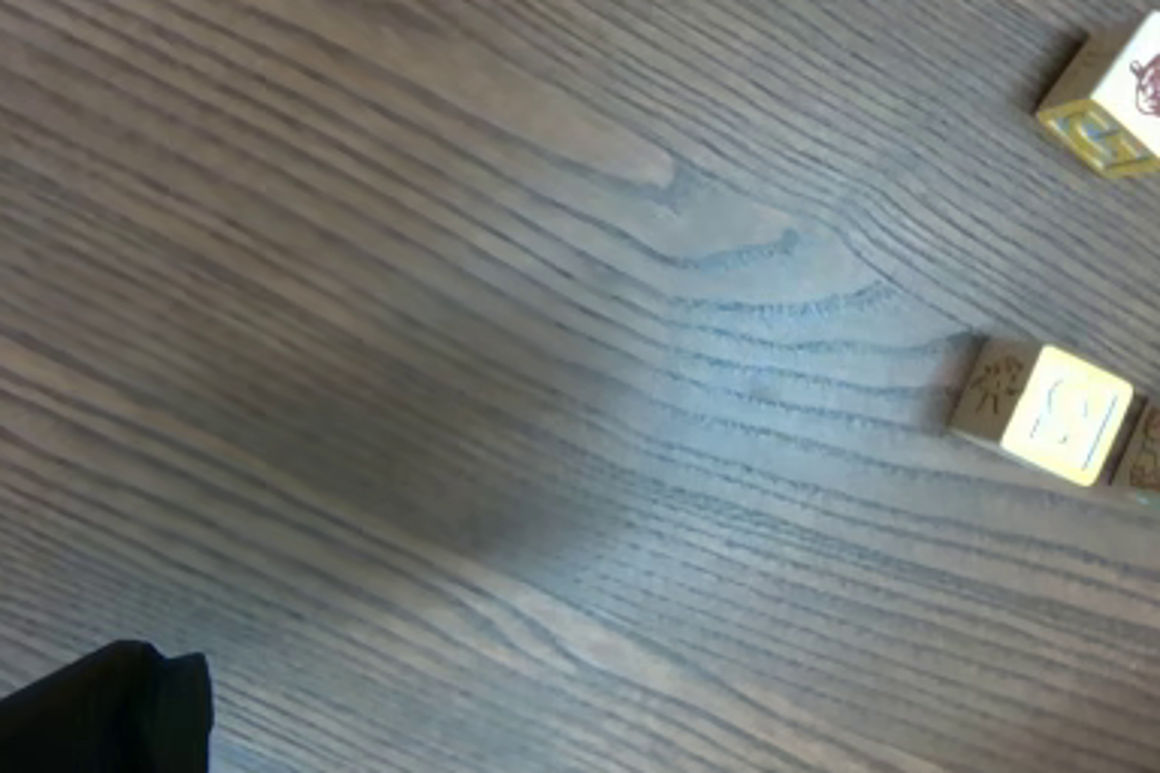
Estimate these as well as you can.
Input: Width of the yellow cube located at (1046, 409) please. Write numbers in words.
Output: Three centimetres
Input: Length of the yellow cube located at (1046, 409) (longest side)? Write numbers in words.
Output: Four centimetres
